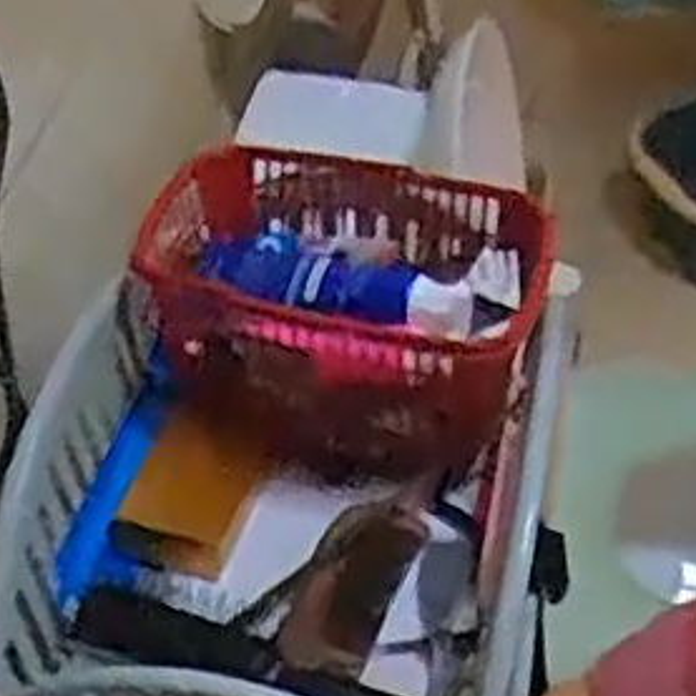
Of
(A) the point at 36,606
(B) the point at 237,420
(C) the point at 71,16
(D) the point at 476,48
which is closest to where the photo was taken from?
(A) the point at 36,606

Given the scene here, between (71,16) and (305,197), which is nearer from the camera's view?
(305,197)

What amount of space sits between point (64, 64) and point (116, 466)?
68.4cm

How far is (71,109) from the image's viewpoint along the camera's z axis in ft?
4.407

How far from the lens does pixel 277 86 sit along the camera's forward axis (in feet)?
4.057

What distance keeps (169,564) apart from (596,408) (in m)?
0.707

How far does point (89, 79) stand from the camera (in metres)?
1.304

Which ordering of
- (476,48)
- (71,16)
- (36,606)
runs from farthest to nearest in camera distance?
(71,16) → (476,48) → (36,606)

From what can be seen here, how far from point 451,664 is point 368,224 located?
0.841 feet

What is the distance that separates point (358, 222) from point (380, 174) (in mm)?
30

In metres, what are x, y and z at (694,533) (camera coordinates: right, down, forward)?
(0.326, 0.175, 1.320)

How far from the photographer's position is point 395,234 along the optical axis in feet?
2.594

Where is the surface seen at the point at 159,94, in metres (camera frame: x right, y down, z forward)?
(-0.168, -0.226, 1.288)

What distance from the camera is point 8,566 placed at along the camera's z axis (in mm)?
660

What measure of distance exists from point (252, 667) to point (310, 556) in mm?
72

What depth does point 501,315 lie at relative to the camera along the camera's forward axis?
744 millimetres

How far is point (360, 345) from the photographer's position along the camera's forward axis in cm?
68.6

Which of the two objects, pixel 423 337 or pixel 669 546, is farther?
pixel 669 546

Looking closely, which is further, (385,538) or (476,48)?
(476,48)

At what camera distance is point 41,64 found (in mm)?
1334

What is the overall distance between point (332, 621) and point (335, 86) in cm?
61.3

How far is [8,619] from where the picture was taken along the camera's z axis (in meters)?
0.648

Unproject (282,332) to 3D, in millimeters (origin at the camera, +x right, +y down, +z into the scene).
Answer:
(-32, -7, 706)
